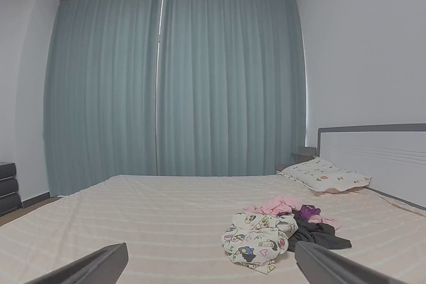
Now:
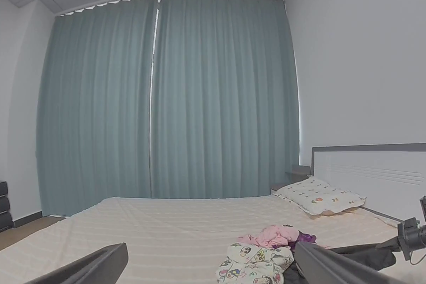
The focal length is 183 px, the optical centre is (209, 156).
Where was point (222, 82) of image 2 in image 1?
[229, 62]
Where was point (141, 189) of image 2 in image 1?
[147, 168]
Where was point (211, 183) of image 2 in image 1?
[217, 162]
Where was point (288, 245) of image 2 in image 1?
[292, 213]
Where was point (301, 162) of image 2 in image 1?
[307, 144]
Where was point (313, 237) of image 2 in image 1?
[317, 210]
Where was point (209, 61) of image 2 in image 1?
[216, 41]
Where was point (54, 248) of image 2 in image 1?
[62, 218]
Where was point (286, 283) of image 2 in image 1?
[290, 249]
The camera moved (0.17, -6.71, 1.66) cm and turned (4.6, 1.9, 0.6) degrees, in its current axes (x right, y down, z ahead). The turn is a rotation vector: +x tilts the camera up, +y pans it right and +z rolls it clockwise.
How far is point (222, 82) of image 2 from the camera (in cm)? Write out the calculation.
In image 1: (229, 62)
Lens distortion: too large to triangulate
Estimated depth ≈ 195.9 cm
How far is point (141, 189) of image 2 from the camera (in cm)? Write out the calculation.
In image 1: (147, 168)
Lens distortion: small
Without the rotation = (147, 168) rotated by (-4.6, -1.9, -0.6) degrees = (140, 184)
Parallax in y = 184 - 189 = -5 px, too small to triangulate
Estimated depth ≈ 195.5 cm
